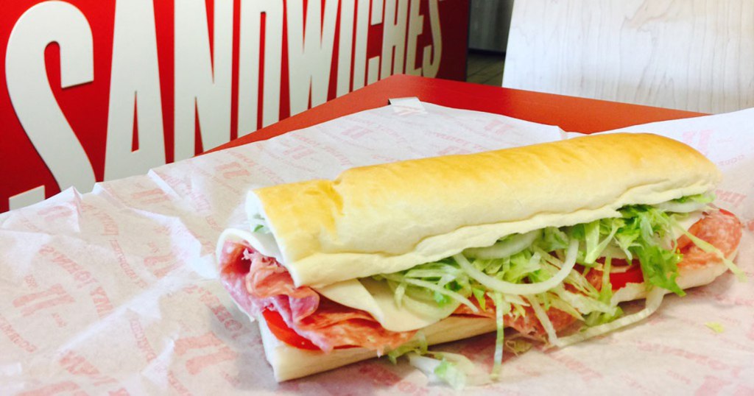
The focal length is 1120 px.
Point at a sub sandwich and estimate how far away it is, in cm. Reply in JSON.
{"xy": [476, 250], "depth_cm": 40.6}
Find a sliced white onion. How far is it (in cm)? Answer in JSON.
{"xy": [521, 287], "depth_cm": 40.0}
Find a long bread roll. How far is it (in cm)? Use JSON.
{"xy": [454, 224], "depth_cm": 40.0}
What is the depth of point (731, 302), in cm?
43.5
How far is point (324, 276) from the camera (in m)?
0.376
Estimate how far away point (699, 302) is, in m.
0.437
